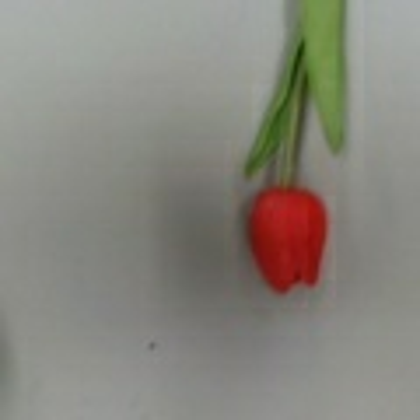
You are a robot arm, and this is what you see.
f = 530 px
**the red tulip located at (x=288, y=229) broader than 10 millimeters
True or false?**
True

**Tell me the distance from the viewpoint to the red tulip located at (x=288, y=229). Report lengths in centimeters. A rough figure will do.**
~22 centimeters

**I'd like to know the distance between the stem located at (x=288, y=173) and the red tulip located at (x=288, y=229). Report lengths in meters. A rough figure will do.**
~0.03 meters

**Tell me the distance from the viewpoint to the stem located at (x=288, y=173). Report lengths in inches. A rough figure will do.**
~9 inches

